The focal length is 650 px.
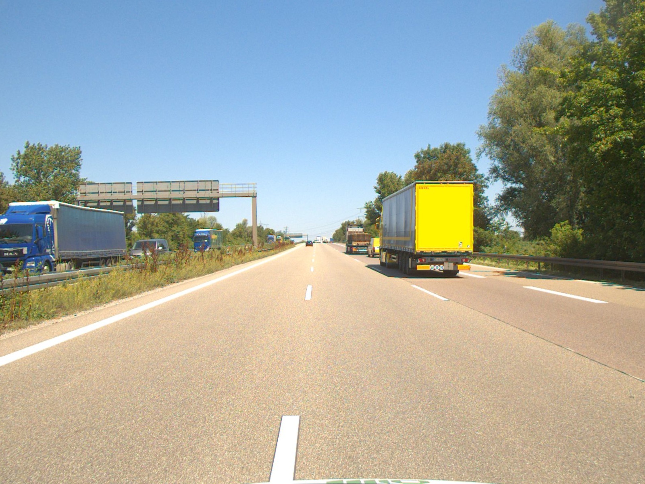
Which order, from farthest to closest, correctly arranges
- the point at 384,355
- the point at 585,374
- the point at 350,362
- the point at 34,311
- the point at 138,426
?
the point at 34,311 → the point at 384,355 → the point at 350,362 → the point at 585,374 → the point at 138,426

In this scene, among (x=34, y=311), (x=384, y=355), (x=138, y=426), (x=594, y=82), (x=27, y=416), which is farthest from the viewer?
(x=594, y=82)

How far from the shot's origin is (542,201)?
68012mm

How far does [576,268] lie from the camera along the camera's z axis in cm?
3472

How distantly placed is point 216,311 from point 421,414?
9.57m

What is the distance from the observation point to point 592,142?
1085 inches

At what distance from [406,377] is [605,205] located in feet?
81.6

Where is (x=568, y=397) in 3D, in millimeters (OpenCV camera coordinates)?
(2451, 1474, 6417)

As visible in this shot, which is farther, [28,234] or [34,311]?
[28,234]

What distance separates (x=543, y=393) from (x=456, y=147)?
7444cm

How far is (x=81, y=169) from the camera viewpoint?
77523 millimetres

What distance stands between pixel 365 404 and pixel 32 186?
247 feet

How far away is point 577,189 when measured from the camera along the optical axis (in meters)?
61.2

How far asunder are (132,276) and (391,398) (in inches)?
666

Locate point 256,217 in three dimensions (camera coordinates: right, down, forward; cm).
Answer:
(-764, -275, 7546)

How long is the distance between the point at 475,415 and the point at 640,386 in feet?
7.53

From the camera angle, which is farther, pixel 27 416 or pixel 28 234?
pixel 28 234

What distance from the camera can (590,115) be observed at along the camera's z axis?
85.1ft

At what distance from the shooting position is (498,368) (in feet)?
26.1

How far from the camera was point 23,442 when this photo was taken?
16.9ft

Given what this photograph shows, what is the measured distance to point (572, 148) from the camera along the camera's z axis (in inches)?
1133

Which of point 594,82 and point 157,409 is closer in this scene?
point 157,409

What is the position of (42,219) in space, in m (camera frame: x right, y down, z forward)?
(-15.30, -1.19, 36.11)
